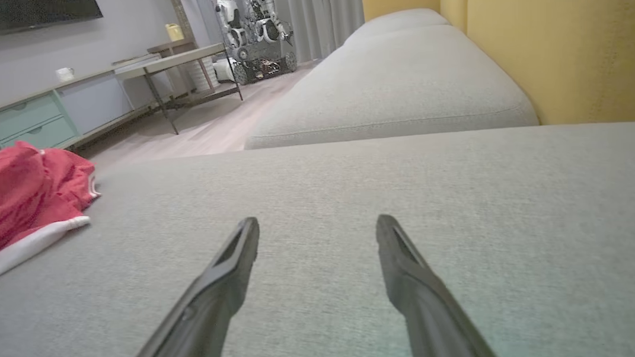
Check if the spot at pixel x=171, y=34 is closer to camera than the spot at pixel x=312, y=229. Return a boolean. false
Could you tell me how far apart the spot at pixel x=312, y=229 and the spot at pixel x=104, y=143 really are? about 2783 mm
distance from camera to the spot at pixel x=3, y=295? about 242 mm
Report the point-to-point distance between the spot at pixel x=538, y=102 and the spot at pixel x=249, y=8. about 3386 mm
I'm trying to tell which is farther from the camera, the spot at pixel x=538, y=102 or the spot at pixel x=104, y=143. the spot at pixel x=104, y=143
